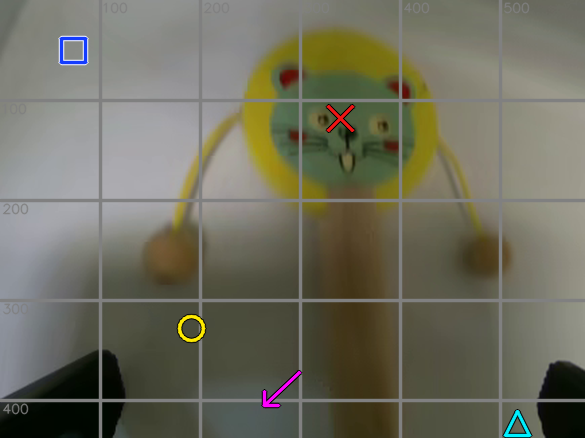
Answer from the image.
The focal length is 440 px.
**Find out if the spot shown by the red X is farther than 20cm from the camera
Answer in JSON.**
{"result": false}

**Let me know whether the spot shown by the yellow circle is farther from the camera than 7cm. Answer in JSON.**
{"result": true}

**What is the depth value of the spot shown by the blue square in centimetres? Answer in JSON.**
{"result_cm": 12.2}

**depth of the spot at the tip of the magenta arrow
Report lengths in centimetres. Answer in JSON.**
{"result_cm": 11.5}

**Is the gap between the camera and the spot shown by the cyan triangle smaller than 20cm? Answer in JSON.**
{"result": true}

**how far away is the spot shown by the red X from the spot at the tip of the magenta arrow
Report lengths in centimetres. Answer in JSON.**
{"result_cm": 7.8}

